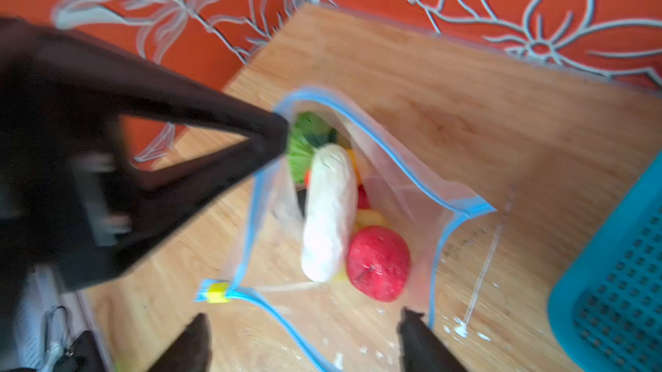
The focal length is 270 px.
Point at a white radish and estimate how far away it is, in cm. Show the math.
Position in the image: (331, 192)
Endpoints: (323, 282), (337, 145)
Apparent span = sqrt((337 - 323)**2 + (282 - 145)**2) = 138 px
Actual span ~ 12.4 cm
Depth = focal length * actual span / apparent span = 270 * 12.4 / 138 = 24.3 cm
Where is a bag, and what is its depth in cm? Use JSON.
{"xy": [342, 325], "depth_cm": 32.4}
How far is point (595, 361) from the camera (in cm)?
17.6
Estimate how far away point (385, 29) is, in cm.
52.3
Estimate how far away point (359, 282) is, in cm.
23.2
